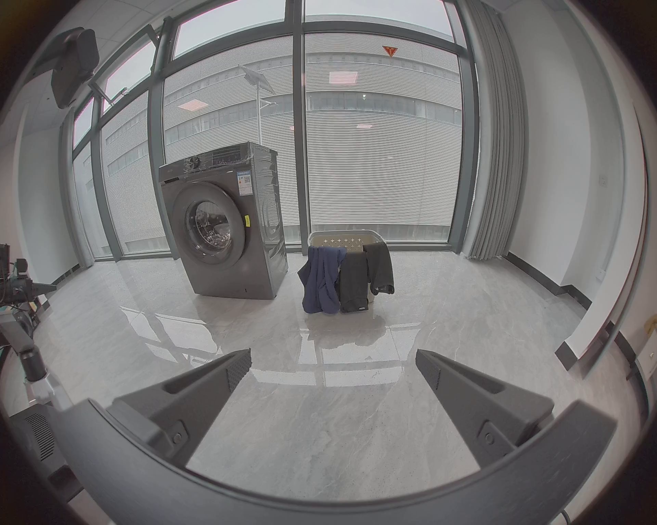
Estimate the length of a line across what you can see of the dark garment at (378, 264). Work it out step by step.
Physical span ≈ 23.1 cm
Edge pixels: (375, 243), (383, 292)
Span in the image = √((383 − 375)² + (292 − 243)²) = 50 px
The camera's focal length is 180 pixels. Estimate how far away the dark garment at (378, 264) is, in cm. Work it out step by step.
Depth = focal length × physical span ÷ span in the image = 180 × 23.1 ÷ 50 = 83.2 cm
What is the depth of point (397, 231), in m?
1.623
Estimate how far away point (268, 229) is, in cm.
90.9
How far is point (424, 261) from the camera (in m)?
1.411
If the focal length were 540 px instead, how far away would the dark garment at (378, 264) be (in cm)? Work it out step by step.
Depth = focal length × physical span ÷ span in the image = 540 × 23.1 ÷ 50 = 249.5 cm
